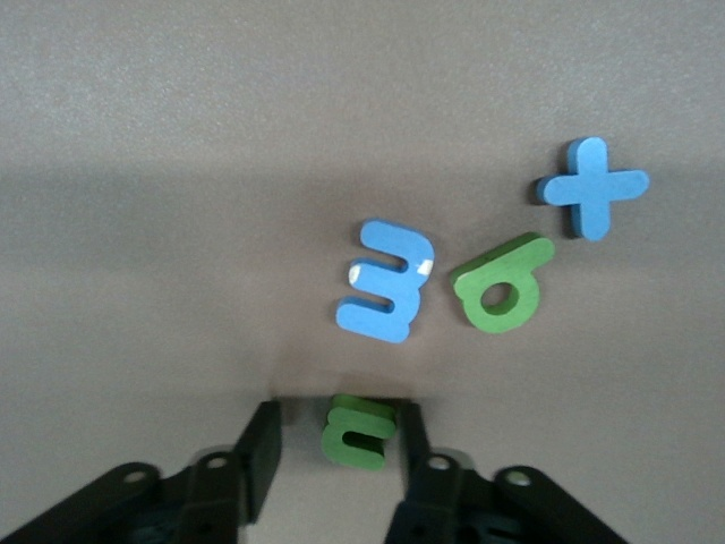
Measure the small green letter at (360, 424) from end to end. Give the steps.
True span ≈ 2.5 cm
Edge pixels: (350, 466), (367, 399)
Span in pixels = √((367 − 350)² + (466 − 399)²) = 69 px
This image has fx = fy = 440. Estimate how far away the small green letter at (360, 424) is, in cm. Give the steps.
Distance from the camera = focal length × true span ÷ span in pixels = 440 × 2.5 ÷ 69 = 15.9 cm
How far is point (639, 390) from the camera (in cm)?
15.2
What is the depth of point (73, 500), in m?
0.099
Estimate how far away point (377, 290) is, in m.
0.137
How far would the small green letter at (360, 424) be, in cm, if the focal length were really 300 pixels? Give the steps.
Distance from the camera = focal length × true span ÷ span in pixels = 300 × 2.5 ÷ 69 = 10.9 cm
